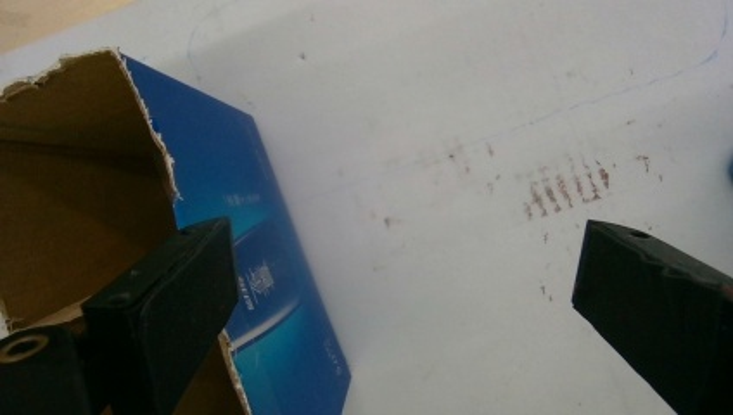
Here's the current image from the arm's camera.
What's the distance to point column 595, row 94 from the camera position? Don't use digits.

three hundred millimetres

What's the distance to point column 85, row 223 from the camera position? Don't use digits.

two hundred thirty-four millimetres

What's the distance to point column 389, row 76 from the camera position? Don't use digits.

three hundred ten millimetres

What's the distance to point column 486, row 178 from the camera position? Don't use digits.

three hundred twelve millimetres

What's the distance to point column 529, row 63 from the camera position? Don't use digits.

three hundred one millimetres

What's the distance to point column 308, row 194 from the camera position? Don't use digits.

three hundred twenty-five millimetres

What depth would a depth sensor at the camera report for point column 548, row 142? Don't use digits.

three hundred six millimetres

